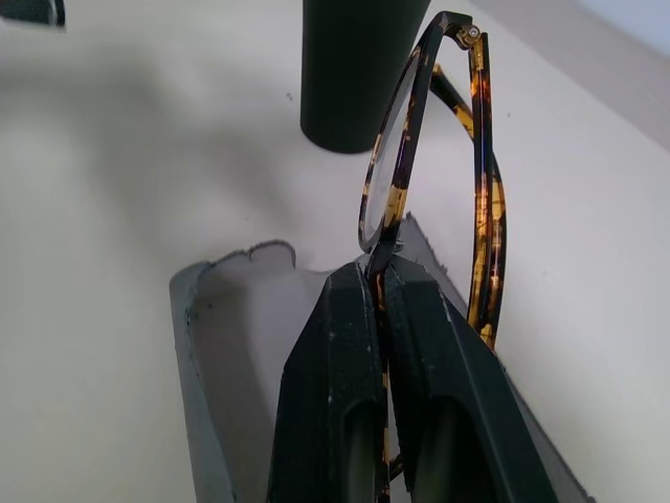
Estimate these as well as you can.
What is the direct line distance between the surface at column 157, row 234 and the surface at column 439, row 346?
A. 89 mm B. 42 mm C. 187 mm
C
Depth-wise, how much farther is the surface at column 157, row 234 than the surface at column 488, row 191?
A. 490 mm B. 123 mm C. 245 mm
B
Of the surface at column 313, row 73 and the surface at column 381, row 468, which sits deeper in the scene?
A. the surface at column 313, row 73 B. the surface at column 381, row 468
A
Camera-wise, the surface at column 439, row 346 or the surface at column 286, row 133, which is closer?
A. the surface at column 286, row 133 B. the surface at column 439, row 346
B
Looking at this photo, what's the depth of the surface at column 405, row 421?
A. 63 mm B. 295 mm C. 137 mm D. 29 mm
A
